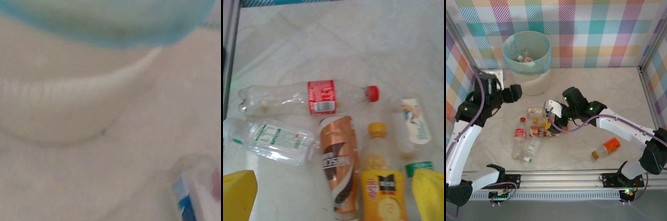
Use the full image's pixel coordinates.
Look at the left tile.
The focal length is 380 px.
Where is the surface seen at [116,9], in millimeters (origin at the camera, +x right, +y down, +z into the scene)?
(4, -68, 256)

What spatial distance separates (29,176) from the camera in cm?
44.5

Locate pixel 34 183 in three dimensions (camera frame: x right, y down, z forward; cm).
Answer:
(-9.0, 8.7, 44.2)

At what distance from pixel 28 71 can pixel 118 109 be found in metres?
0.150

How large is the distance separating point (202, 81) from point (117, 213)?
265 mm

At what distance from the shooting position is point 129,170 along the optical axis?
482mm

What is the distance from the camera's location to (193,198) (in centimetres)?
43.3

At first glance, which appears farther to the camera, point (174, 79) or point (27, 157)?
point (174, 79)

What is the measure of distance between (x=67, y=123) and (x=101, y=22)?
0.598 ft

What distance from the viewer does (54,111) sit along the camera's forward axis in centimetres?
39.2

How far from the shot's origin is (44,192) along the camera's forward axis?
0.438m

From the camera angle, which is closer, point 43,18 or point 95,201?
point 43,18

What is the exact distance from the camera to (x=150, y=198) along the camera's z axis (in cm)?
46.8

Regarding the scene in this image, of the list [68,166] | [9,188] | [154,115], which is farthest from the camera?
[154,115]

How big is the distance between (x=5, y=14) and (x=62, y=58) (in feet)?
0.196

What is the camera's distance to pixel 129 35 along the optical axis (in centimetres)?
28.8

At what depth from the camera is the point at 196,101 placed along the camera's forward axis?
573 millimetres
